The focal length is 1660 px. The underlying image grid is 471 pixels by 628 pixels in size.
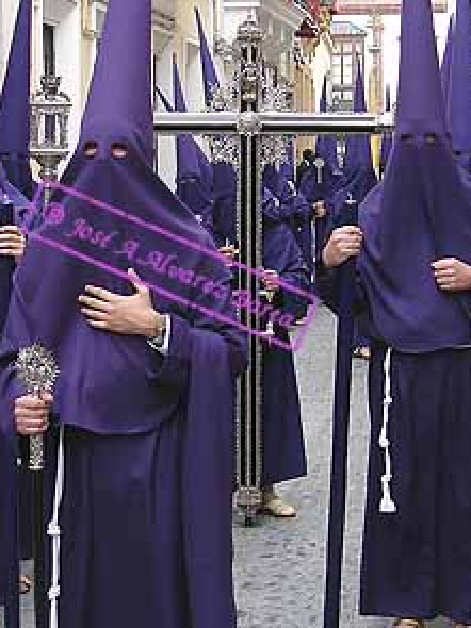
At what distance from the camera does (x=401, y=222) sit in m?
5.68

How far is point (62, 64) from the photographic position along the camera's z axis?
1479 centimetres

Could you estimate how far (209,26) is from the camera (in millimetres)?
22907

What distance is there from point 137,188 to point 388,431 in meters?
2.09

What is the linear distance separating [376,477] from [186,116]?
2350mm

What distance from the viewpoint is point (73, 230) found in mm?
4100

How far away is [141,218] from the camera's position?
4.11m

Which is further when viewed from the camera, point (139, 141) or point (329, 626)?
point (329, 626)

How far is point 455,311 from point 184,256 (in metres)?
1.78

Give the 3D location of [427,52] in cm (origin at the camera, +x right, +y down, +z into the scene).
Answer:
(63, -86, 550)

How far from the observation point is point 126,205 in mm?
4095

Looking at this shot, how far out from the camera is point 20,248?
18.8ft

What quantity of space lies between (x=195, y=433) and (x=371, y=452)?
1.85 meters

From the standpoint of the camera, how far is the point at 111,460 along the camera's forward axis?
4197mm

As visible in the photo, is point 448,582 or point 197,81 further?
point 197,81

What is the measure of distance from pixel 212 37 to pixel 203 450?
1911 centimetres

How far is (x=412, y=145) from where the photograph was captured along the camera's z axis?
5.58 meters

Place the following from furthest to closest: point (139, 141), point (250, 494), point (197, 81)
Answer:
point (197, 81)
point (250, 494)
point (139, 141)

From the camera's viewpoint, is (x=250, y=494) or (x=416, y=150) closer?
(x=416, y=150)

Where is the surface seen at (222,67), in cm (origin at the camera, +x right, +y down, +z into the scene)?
(-16, -303, 2039)

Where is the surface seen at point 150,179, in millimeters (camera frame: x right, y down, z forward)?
(-212, -333, 4115)

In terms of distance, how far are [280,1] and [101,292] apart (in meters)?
22.6

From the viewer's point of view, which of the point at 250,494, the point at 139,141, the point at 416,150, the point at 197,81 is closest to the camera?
the point at 139,141
